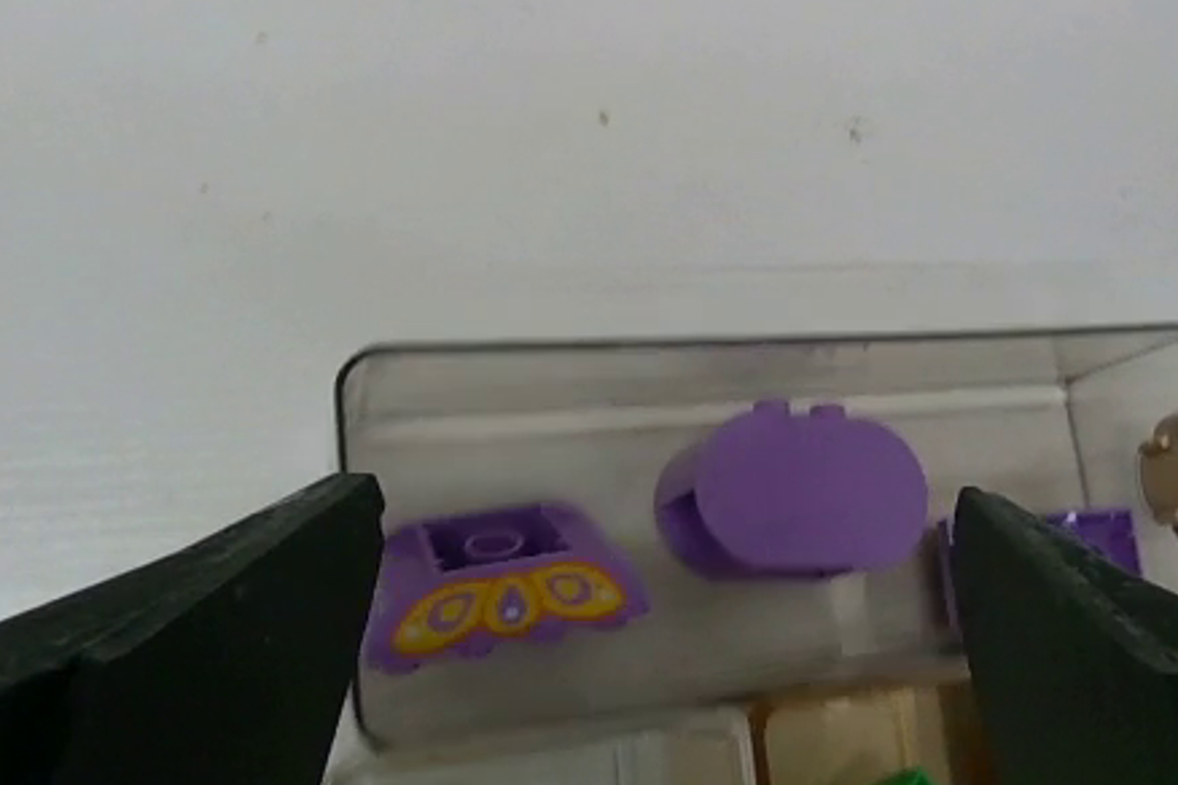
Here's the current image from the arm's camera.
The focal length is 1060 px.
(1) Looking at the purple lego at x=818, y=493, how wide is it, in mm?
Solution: roughly 40 millimetres
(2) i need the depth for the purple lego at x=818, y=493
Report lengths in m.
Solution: I'd say 0.258 metres.
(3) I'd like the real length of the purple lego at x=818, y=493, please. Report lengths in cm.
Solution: Roughly 6.8 centimetres at its longest.
